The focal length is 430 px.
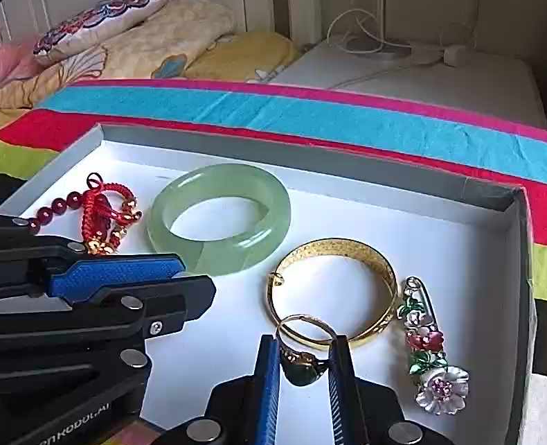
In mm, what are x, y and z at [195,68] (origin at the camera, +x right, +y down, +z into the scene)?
(-179, -350, 917)

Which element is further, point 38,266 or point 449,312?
point 449,312

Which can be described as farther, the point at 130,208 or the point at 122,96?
the point at 122,96

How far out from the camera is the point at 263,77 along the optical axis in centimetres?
84.7

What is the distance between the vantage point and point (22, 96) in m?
0.925

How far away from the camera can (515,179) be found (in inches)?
10.09

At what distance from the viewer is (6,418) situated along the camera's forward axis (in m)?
0.063

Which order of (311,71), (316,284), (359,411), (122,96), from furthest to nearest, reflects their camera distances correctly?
1. (311,71)
2. (122,96)
3. (316,284)
4. (359,411)

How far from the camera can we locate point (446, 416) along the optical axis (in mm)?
141

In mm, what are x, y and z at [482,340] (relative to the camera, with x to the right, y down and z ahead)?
(90, 51, 165)

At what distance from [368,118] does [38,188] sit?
25.3cm

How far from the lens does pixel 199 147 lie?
0.900ft

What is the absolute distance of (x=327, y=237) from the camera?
225 mm

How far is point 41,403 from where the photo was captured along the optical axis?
0.079 meters

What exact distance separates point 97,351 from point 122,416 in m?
0.019

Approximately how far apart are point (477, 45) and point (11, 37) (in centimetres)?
177.4

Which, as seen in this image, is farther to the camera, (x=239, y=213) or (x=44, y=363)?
(x=239, y=213)

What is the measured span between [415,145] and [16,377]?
11.19 inches

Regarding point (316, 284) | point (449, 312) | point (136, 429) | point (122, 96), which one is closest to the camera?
point (136, 429)

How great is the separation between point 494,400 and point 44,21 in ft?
5.803

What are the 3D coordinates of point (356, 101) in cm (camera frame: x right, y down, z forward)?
(7.1, -10.5, 35.6)

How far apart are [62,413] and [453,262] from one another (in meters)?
0.188

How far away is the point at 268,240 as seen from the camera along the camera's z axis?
0.209 metres
